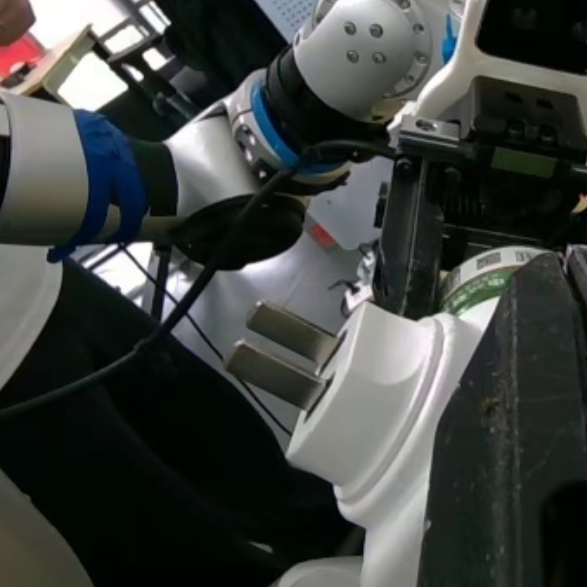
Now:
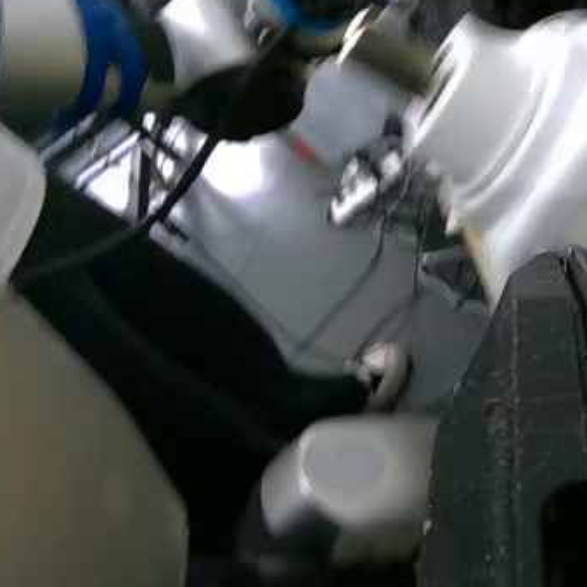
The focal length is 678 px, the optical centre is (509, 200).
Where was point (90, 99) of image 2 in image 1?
[89, 234]
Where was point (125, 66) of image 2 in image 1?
[125, 206]
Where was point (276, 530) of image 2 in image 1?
out of view
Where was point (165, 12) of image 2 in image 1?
[174, 141]
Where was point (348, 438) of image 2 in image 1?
[328, 586]
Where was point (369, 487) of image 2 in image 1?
out of view
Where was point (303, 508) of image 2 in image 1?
out of view
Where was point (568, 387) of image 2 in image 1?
on the gripper
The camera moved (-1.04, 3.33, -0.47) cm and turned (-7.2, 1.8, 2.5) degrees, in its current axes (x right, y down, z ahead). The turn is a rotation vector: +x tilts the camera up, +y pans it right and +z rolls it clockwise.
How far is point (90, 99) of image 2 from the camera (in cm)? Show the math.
Match in image 1: (89, 234)
Lens distortion: too large to triangulate
Depth ≈ 29.8 cm
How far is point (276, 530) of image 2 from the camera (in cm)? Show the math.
Match in image 1: out of view, so can't triangulate
Depth ≈ 40.9 cm
